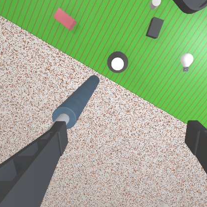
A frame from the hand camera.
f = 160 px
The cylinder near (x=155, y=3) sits 44 cm from the camera.
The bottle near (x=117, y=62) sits 38 cm from the camera.
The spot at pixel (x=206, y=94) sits 55 cm from the camera.
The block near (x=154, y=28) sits 46 cm from the camera.
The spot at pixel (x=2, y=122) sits 154 cm from the camera.
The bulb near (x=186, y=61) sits 49 cm from the camera.
